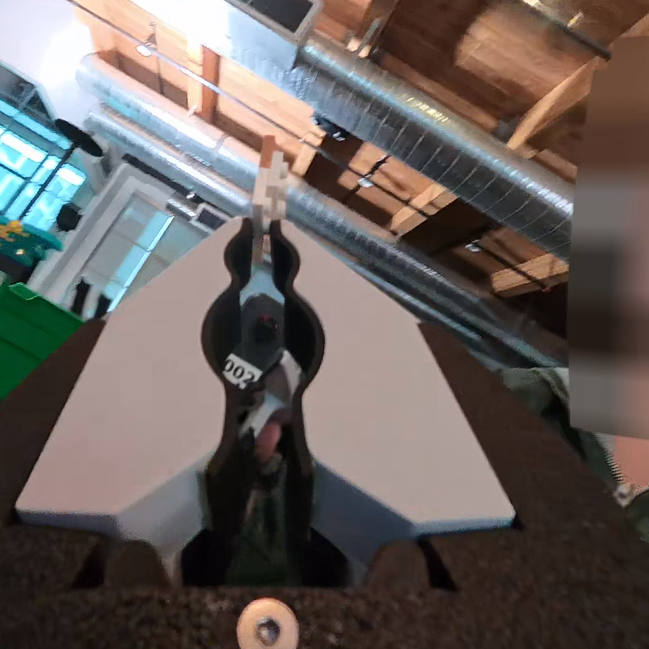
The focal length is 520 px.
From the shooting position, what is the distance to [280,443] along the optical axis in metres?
0.27

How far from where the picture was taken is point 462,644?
54mm

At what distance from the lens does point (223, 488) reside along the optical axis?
7.5 centimetres

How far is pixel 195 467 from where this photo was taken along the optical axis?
70 mm

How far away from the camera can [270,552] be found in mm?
343

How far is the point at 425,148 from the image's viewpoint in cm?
305.3
